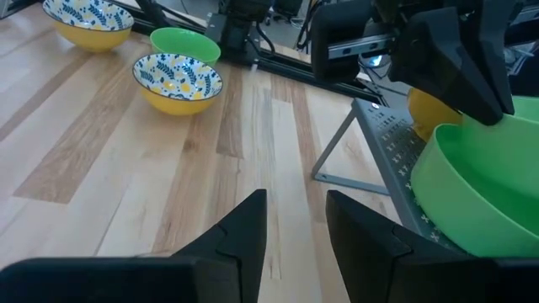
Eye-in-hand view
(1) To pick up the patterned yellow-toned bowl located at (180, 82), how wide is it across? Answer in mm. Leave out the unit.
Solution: 114
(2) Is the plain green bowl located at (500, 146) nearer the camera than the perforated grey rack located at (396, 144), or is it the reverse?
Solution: plain green bowl
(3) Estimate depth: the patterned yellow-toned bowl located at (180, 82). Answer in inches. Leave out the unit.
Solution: 17.1
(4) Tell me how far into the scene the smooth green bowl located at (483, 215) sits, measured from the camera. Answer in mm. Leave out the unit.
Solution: 160
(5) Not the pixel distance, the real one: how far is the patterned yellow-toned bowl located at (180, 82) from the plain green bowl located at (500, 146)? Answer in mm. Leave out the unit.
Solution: 405
